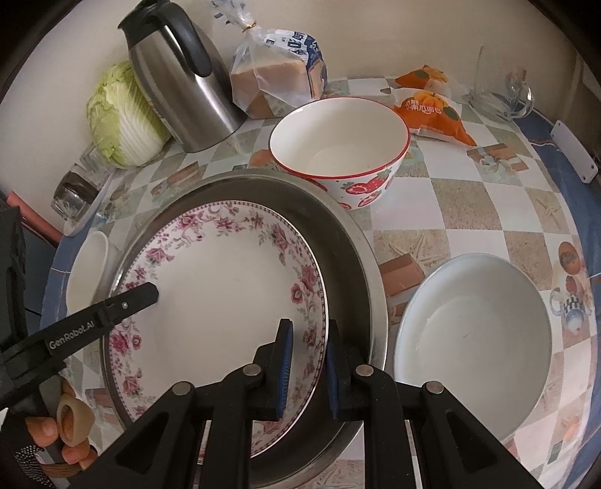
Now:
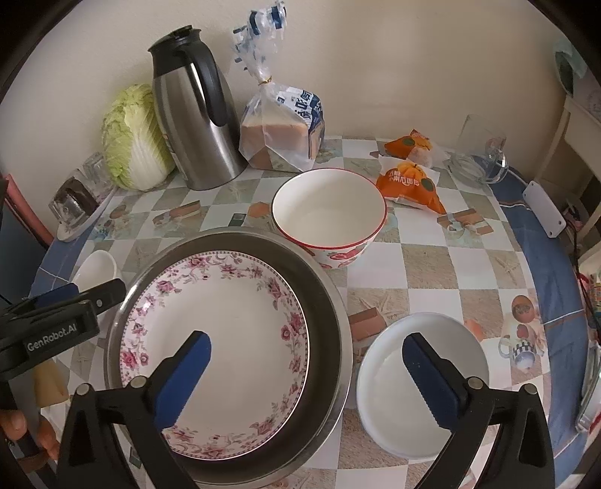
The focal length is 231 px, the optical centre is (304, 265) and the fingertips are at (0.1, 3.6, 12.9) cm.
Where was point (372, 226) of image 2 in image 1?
[395, 151]
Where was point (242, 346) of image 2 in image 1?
[246, 316]
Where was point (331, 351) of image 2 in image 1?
[360, 310]
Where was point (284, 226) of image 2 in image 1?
[288, 162]
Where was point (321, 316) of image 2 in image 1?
[341, 264]
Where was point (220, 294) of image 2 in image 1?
[217, 255]
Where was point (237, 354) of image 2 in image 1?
[243, 325]
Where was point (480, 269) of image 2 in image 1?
[522, 209]
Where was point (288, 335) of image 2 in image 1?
[300, 297]
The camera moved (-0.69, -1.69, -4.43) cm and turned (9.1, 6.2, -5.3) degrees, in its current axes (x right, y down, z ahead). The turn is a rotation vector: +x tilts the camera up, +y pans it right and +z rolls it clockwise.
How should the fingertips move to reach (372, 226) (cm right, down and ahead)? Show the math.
In image 1: (395, 151)
Lens distortion: too large to triangulate
Estimated depth ~ 22.4 cm
Right of the camera ~ 6.9 cm
Down from the camera ~ -3.9 cm
Offset = (right, down, depth) - fingertips = (6.9, -3.9, 22.4) - (0.1, 3.6, 12.9) = (6.8, -7.5, 9.5) cm
Would closing now pinch that exact spot? no
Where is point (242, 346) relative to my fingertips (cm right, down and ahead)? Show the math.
In image 1: (246, 316)
Lens distortion: too large to triangulate
Estimated depth ~ 18.9 cm
Right of the camera ~ -5.5 cm
Down from the camera ~ 7.1 cm
Offset = (right, down, depth) - fingertips = (-5.5, 7.1, 18.9) - (0.1, 3.6, 12.9) = (-5.6, 3.5, 6.0) cm
Would closing now pinch that exact spot? no
